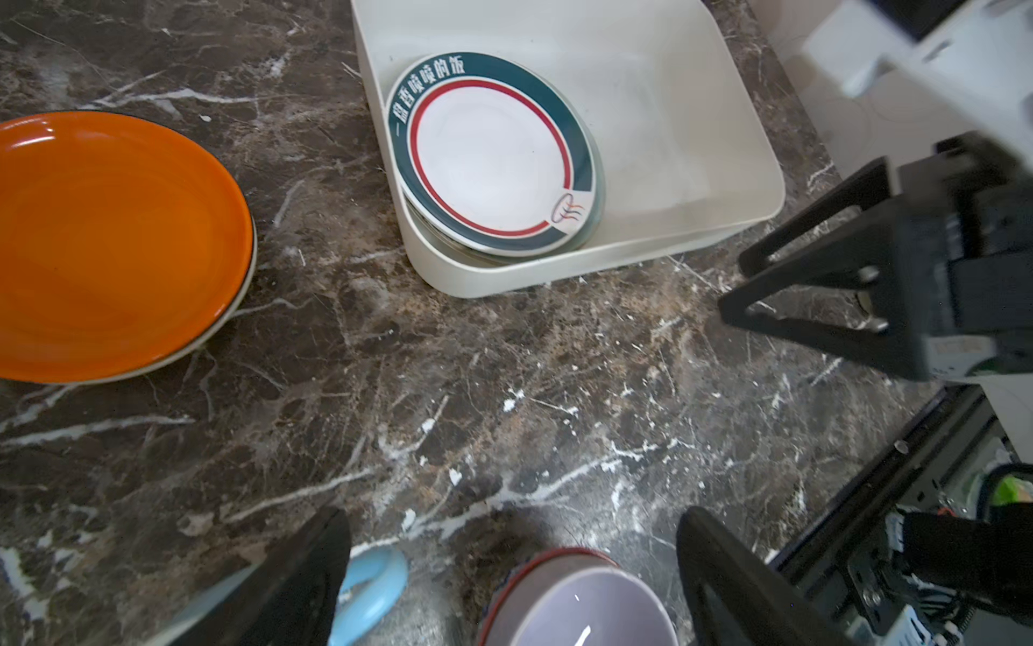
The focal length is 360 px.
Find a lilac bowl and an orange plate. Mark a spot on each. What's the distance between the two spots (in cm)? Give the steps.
Lilac bowl: pixel (581, 604), depth: about 21.2 cm
Orange plate: pixel (112, 240), depth: about 21.5 cm
Difference across the image: about 34.4 cm
Depth difference = 21.5 - 21.2 = 0.3 cm
Distance = sqrt(difference across the image^2 + depth difference^2) = sqrt(34.4^2 + 0.3^2) = 34.4 cm
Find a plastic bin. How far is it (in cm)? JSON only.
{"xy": [698, 234], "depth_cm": 30.1}
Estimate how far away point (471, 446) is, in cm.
27.0
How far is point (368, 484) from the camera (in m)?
0.242
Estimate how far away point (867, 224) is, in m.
0.141
